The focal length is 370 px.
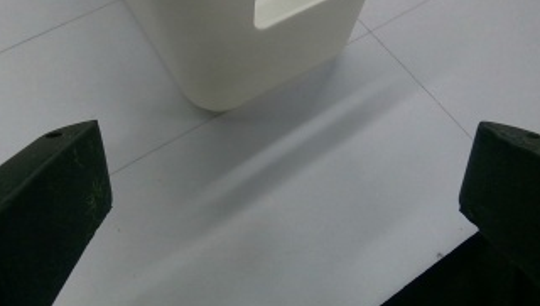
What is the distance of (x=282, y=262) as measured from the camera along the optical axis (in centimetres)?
14.6

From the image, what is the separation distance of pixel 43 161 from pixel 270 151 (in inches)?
4.27

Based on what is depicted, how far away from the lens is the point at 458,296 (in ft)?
0.468

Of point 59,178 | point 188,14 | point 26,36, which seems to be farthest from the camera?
point 26,36

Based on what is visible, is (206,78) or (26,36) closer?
(206,78)

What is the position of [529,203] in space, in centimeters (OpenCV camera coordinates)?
(5.2, 1.0, 7.3)

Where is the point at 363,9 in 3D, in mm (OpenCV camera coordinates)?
(51, -79, 204)

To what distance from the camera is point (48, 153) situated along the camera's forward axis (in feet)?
0.231

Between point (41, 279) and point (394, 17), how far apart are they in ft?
0.658

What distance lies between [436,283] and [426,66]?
0.106 m

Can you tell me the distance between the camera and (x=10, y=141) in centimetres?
16.4

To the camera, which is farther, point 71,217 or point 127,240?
point 127,240

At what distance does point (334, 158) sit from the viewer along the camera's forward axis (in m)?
0.166

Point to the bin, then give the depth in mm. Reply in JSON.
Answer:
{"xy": [259, 21], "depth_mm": 126}

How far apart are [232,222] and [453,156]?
0.105 m

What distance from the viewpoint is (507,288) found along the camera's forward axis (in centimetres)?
14.5

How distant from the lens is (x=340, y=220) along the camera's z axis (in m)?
0.154

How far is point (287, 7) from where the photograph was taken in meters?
0.198
